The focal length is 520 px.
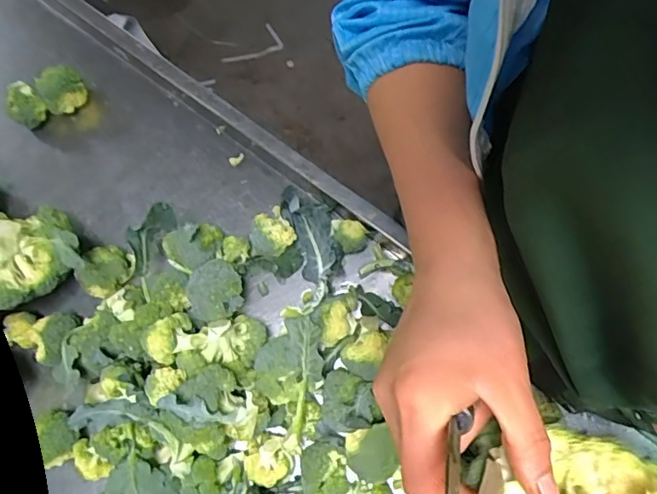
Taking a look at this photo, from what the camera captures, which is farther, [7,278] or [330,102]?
[330,102]

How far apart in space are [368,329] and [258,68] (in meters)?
1.228

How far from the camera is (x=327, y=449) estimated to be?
0.509m

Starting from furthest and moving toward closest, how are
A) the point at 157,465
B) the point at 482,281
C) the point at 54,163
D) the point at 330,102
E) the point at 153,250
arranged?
the point at 330,102
the point at 54,163
the point at 153,250
the point at 157,465
the point at 482,281

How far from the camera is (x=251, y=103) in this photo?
1.539 meters

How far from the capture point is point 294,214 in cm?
59.5

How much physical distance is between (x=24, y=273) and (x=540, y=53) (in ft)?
1.781

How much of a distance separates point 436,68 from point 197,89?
1.313ft

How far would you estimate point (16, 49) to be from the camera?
2.310ft

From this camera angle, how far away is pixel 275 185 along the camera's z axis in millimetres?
640

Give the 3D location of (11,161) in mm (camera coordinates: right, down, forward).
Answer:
(-403, -109, 658)

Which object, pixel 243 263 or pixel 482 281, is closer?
pixel 482 281

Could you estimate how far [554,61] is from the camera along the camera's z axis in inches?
7.91

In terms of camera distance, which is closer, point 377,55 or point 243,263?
point 377,55

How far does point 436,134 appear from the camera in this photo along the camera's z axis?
31.3cm

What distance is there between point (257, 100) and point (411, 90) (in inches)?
51.11

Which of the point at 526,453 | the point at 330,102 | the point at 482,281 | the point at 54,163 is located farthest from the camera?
the point at 330,102

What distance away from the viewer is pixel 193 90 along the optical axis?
64.3 centimetres

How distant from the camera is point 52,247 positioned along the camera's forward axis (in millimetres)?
534

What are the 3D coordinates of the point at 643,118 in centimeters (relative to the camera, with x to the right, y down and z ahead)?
(11.4, -4.6, 18.8)

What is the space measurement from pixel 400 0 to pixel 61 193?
50.3 centimetres

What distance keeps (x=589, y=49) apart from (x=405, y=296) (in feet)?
1.280

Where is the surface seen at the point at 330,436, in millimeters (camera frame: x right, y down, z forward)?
(2, 188, 514)
